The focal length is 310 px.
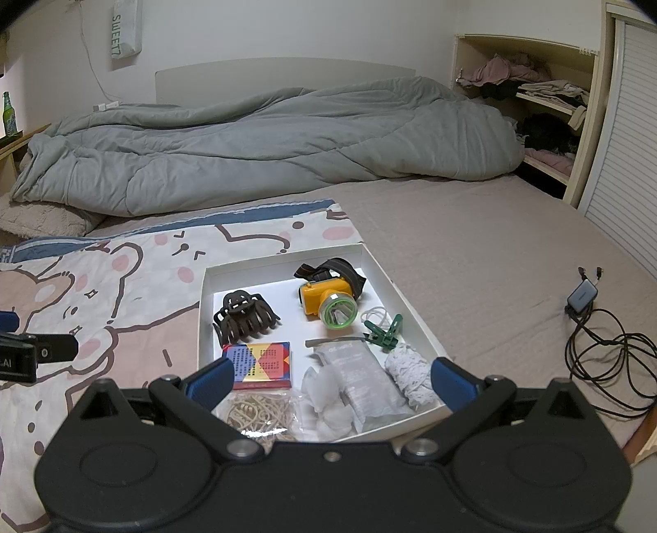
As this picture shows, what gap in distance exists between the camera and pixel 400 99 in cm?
101.1

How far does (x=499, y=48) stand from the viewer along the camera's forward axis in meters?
0.965

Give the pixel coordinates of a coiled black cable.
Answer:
(604, 345)

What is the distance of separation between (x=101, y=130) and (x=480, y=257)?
44.96 inches

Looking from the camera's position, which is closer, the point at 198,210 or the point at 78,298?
the point at 78,298

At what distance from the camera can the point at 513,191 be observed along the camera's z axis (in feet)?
2.931

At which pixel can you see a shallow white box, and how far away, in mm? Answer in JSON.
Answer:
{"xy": [204, 312], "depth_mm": 396}

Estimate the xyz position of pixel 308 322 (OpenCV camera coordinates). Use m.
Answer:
(-0.036, 0.053, 0.429)

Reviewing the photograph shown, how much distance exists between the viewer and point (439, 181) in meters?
0.912

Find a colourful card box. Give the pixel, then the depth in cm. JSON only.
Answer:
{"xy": [263, 363], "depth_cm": 34.8}

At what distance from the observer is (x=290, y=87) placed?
989 millimetres

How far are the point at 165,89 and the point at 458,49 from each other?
53.13 inches

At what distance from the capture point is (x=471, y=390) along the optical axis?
0.089 meters

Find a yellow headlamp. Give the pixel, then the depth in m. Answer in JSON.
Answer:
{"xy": [329, 301], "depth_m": 0.374}

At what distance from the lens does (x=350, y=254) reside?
1.685 feet

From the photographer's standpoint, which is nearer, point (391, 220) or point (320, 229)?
point (320, 229)

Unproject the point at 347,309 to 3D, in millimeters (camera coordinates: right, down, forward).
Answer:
(16, 32, 388)

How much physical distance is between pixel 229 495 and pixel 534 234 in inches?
33.78

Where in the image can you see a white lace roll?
(411, 371)

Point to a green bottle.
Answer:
[9, 115]

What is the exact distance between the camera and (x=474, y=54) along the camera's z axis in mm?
1098

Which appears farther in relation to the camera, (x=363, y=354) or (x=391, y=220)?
(x=391, y=220)

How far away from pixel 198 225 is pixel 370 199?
436 millimetres
